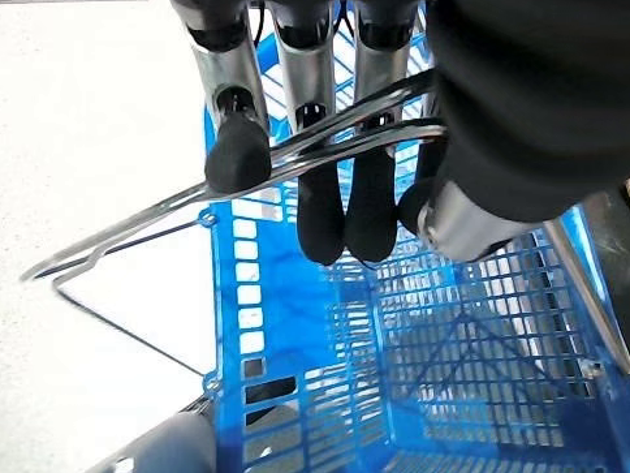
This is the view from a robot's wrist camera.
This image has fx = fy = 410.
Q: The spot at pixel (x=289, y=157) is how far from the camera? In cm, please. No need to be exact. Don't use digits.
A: Twelve centimetres
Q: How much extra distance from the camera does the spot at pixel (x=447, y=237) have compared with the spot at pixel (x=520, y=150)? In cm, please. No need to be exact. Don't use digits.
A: Four centimetres
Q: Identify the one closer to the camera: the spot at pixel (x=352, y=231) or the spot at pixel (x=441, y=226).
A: The spot at pixel (x=441, y=226)
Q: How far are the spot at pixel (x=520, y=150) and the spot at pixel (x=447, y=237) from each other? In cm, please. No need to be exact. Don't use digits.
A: Four centimetres
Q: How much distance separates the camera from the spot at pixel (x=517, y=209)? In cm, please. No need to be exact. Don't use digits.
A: Eight centimetres
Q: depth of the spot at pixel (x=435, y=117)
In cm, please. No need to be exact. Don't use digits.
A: Twelve centimetres
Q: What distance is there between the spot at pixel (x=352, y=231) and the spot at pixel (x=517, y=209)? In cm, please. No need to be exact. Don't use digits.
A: Six centimetres
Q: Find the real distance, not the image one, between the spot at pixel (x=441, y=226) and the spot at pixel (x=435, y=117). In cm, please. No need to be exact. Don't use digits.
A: Four centimetres
